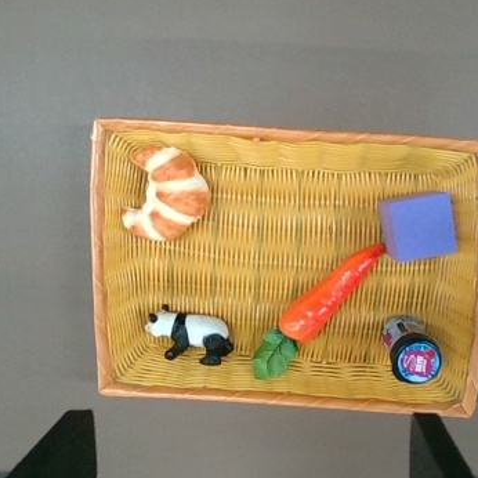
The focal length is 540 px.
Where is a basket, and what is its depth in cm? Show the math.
Position in the image: (296, 194)
Edge pixels: (278, 404), (294, 129)
Size in the image = √((294 - 278)² + (404 - 129)²) = 275 px
Physical size ≈ 27.9 cm
Distance = focal length · physical size / size in the image = 540 · 27.9 / 275 = 54.8 cm
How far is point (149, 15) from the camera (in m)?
0.57
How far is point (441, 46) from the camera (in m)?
0.57
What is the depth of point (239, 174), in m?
0.58
